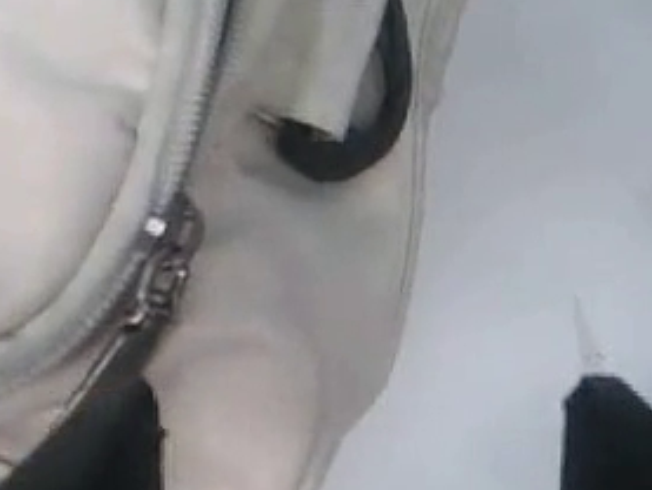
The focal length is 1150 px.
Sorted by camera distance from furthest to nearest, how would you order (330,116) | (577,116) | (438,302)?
(577,116) → (438,302) → (330,116)

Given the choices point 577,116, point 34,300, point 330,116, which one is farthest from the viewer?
point 577,116

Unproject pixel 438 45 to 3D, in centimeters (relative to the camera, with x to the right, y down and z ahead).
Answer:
(2.8, -4.9, 27.9)

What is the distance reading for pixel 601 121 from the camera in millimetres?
524

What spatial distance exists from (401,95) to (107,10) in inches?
3.21

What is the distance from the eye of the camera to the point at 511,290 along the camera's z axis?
43.8 cm

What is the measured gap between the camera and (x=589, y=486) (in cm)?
10.9

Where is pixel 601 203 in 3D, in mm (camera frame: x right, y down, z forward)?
(118, -18, 495)

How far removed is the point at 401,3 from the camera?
249mm

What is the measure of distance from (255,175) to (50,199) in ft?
0.16

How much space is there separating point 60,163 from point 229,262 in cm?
3.4

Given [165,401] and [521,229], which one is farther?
[521,229]

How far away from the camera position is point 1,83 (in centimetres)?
18.0

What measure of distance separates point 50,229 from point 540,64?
380 mm

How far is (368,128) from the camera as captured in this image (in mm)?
239

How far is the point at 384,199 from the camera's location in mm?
240

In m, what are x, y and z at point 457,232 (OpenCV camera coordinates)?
(0.050, -0.005, 0.438)

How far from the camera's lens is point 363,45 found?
0.23 meters

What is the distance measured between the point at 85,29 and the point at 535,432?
0.27 metres

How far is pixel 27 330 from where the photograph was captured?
0.17 m

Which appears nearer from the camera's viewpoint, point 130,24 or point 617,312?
point 130,24

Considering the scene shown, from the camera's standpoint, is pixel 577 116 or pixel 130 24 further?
pixel 577 116

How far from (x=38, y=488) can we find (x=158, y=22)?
0.10 meters
